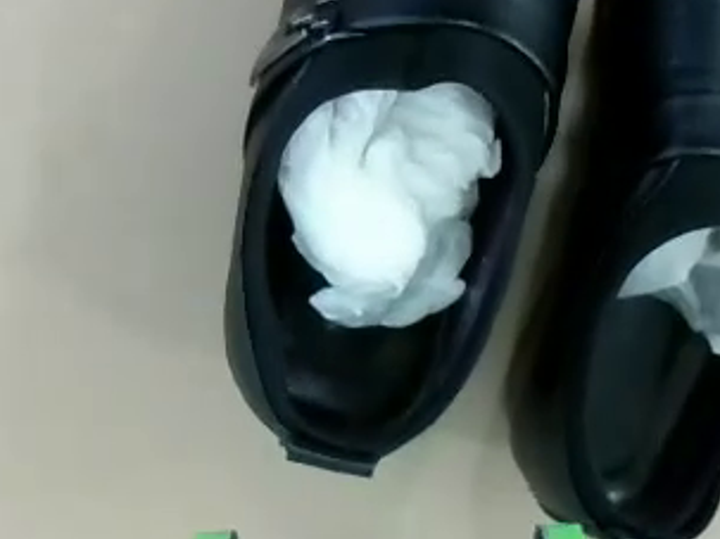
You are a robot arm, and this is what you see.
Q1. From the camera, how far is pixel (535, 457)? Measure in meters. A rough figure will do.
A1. Roughly 0.26 meters.

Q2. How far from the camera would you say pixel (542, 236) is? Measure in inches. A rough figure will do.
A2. The depth is 12 inches.

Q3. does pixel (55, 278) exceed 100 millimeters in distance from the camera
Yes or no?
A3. Yes

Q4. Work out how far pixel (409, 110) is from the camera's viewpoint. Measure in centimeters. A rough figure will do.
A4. Roughly 23 centimeters.

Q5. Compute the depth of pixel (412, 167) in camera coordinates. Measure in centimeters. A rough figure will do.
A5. It's about 23 centimeters away.

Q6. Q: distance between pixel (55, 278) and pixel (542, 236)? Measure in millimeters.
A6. Roughly 177 millimeters in a straight line.

